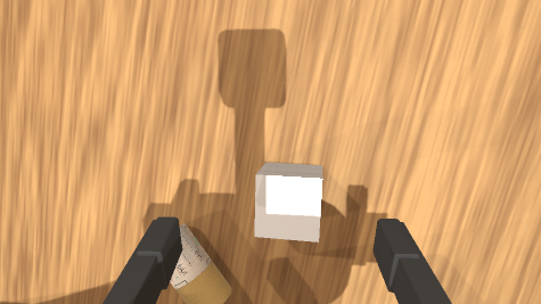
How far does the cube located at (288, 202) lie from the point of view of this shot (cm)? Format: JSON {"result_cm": 16.3}
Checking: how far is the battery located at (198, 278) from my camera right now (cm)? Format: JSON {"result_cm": 18.7}
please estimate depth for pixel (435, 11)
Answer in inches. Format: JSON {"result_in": 6.7}
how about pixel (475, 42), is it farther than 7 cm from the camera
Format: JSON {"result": true}
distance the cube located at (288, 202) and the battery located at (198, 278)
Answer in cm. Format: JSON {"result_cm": 7.3}
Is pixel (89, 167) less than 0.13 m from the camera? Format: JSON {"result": false}
